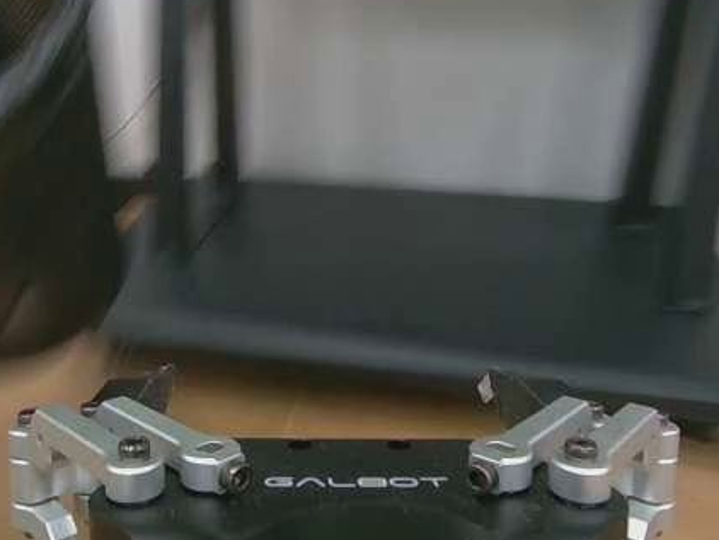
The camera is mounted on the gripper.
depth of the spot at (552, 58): 28.9 inches
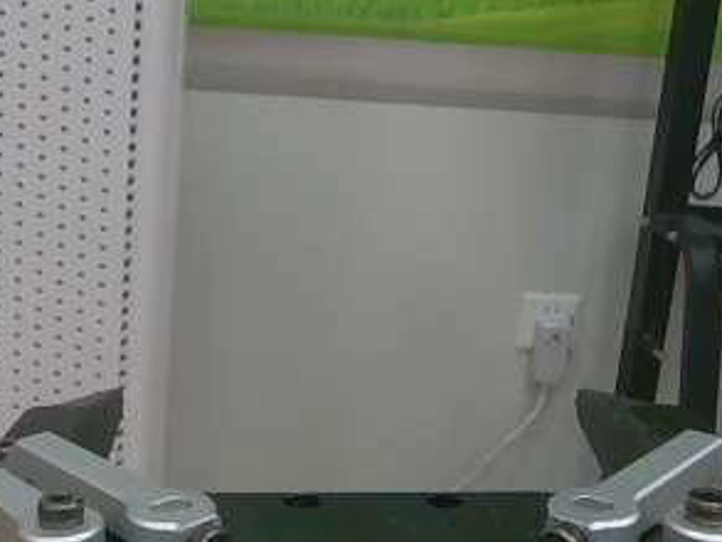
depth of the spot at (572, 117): 52.5 inches
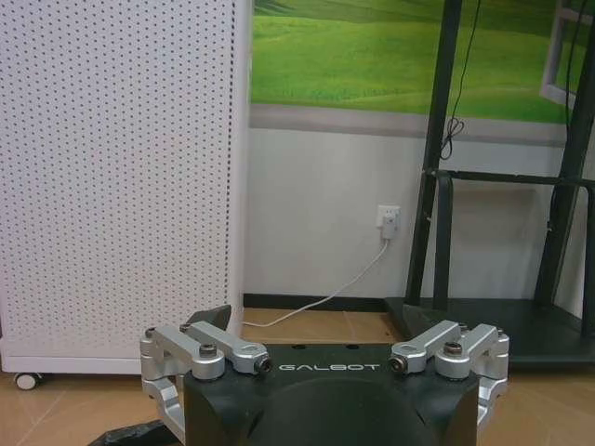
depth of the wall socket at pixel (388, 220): 54.2 inches
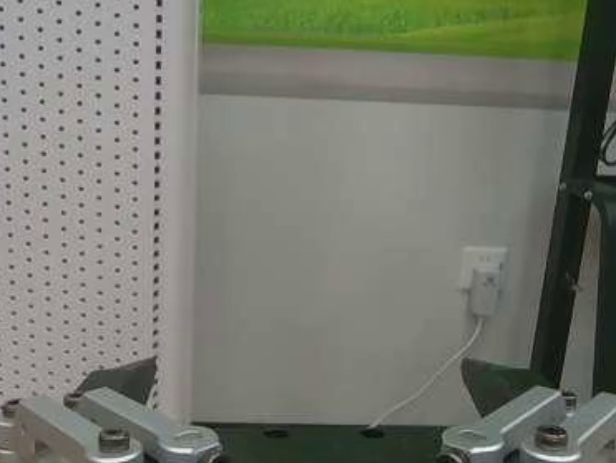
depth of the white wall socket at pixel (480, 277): 48.0 inches
